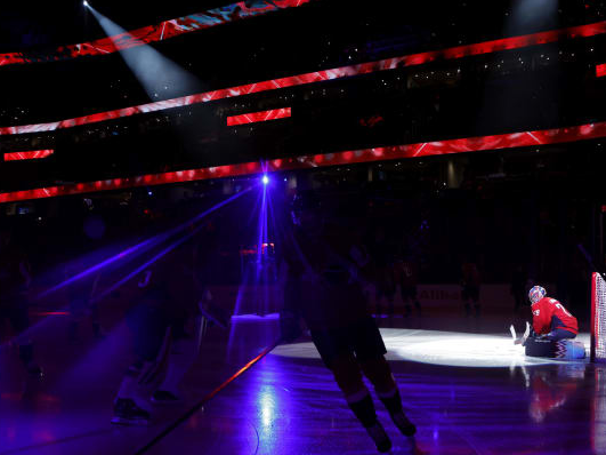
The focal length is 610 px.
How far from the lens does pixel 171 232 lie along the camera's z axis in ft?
16.0

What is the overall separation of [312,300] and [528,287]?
1617 centimetres

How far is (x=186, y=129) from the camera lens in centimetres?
2630

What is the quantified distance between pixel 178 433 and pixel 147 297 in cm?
110

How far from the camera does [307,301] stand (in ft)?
13.3

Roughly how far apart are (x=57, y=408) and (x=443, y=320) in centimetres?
1099

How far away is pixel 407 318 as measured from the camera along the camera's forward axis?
51.6ft

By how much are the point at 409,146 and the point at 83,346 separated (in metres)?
13.3

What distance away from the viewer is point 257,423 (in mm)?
4706

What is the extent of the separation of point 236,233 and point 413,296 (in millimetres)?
12390

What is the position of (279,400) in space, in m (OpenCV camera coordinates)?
(-0.22, 1.58, 5.57)

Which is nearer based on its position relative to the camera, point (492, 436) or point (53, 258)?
point (492, 436)

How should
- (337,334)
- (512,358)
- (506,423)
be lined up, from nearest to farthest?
(337,334)
(506,423)
(512,358)

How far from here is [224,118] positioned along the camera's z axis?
25.8 metres

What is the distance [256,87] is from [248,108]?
167 centimetres

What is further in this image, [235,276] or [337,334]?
[235,276]

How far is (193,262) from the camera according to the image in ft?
16.8

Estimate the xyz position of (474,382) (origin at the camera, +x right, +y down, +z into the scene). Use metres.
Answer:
(1.79, 1.62, 6.45)

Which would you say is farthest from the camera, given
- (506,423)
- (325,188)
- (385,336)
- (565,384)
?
(325,188)

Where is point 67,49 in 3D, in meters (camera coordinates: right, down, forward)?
(-9.01, -6.80, 23.09)

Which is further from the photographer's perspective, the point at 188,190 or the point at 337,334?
the point at 188,190

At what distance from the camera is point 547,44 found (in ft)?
62.4

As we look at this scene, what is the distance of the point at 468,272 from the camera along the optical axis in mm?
16881
